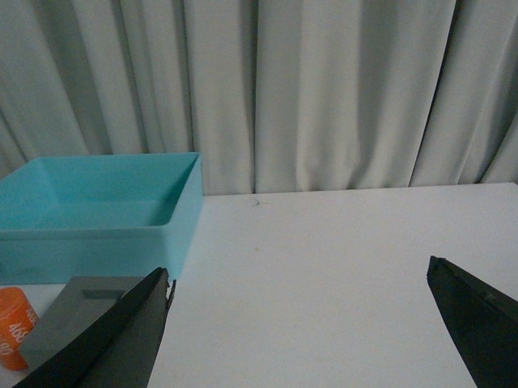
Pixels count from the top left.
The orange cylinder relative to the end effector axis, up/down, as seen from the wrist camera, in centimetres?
down by 20.5 centimetres
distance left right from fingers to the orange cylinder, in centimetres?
left by 25.8 centimetres
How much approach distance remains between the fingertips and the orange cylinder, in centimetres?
approximately 14.7 centimetres
